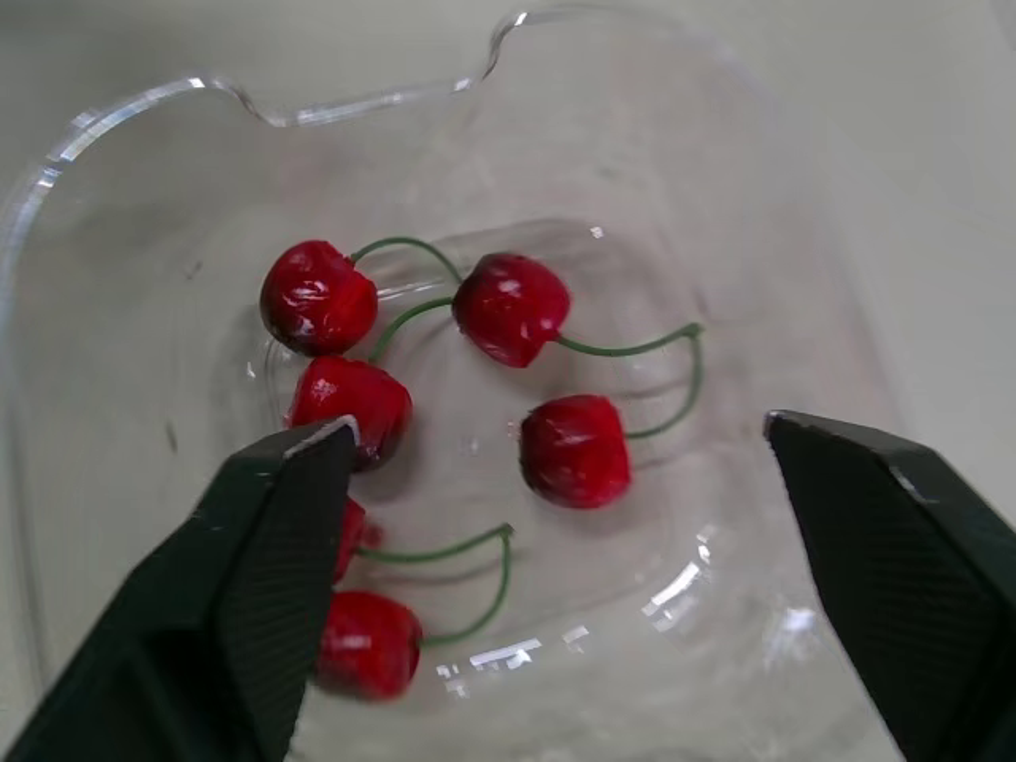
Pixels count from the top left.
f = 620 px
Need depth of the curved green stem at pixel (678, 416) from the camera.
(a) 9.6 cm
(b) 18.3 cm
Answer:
b
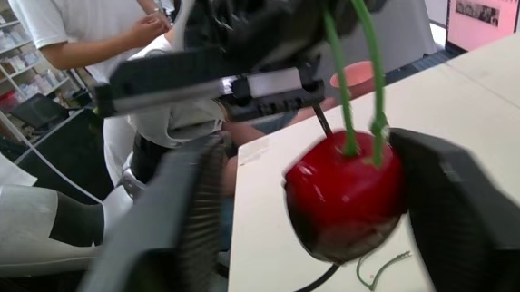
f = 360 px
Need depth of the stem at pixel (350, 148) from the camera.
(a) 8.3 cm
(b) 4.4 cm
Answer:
a
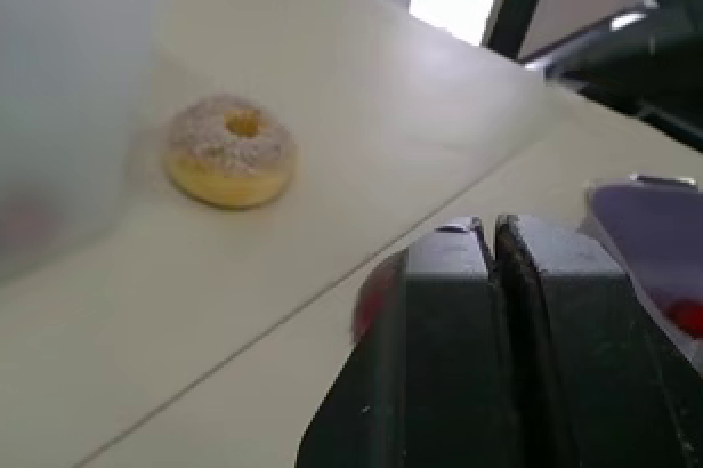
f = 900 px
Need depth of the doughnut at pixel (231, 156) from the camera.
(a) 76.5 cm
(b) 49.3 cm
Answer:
b
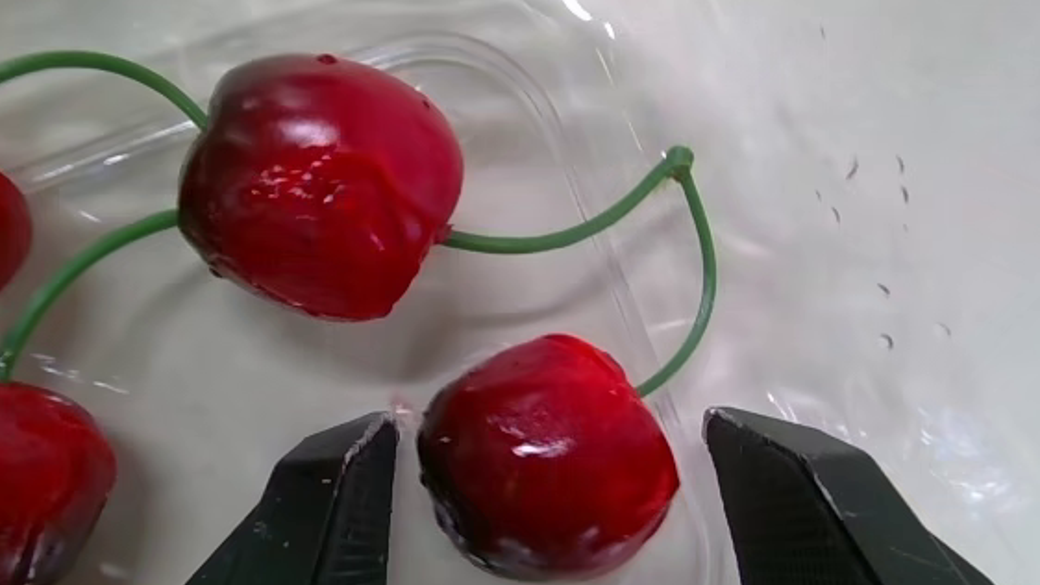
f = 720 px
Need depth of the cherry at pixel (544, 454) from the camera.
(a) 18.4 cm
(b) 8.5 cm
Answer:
b
